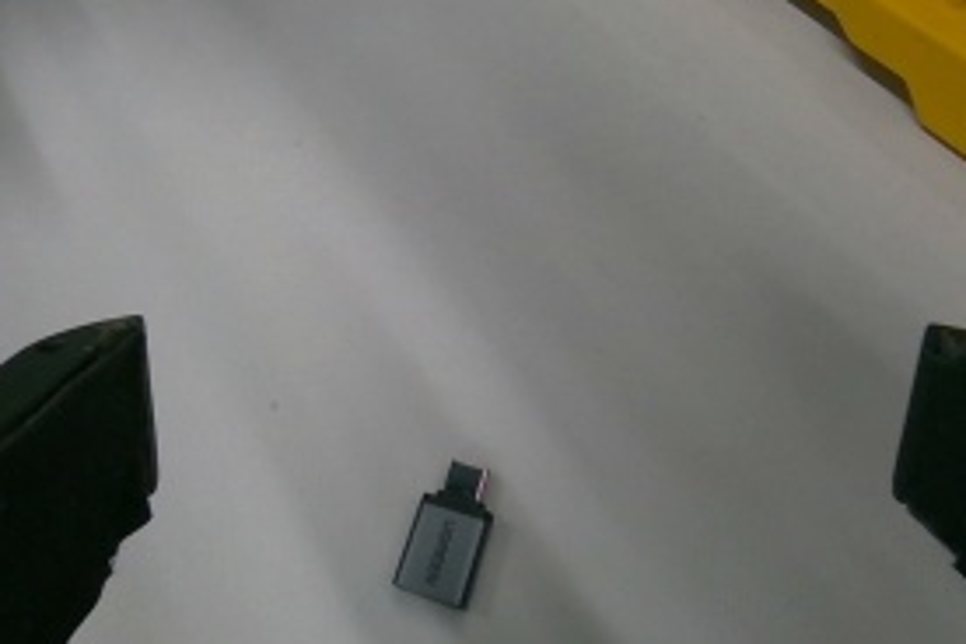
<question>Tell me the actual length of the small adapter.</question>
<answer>1.0 in.</answer>
